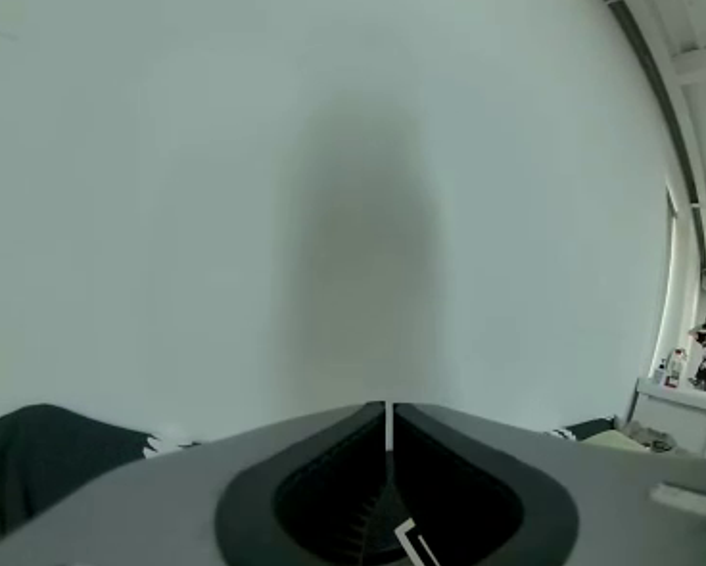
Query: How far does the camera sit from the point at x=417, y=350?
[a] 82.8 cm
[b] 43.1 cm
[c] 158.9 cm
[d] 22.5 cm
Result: b
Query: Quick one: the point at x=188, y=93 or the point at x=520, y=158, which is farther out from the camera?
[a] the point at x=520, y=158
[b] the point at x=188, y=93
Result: a
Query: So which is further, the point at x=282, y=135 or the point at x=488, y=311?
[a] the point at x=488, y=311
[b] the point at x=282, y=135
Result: a
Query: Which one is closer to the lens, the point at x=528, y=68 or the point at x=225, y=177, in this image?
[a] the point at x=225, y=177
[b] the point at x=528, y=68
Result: a
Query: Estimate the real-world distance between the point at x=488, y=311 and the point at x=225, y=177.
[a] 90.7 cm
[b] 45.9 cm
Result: b
